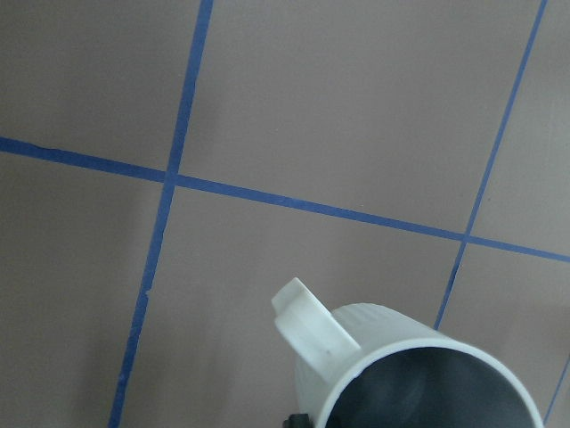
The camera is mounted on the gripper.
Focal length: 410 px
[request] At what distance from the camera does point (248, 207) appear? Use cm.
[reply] about 38.8cm
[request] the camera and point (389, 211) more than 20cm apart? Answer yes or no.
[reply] yes
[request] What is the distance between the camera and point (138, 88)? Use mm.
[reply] about 320mm
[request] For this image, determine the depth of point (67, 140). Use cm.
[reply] about 30.6cm
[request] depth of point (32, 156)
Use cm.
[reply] about 29.8cm
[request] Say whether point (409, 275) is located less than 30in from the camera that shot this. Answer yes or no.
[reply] yes
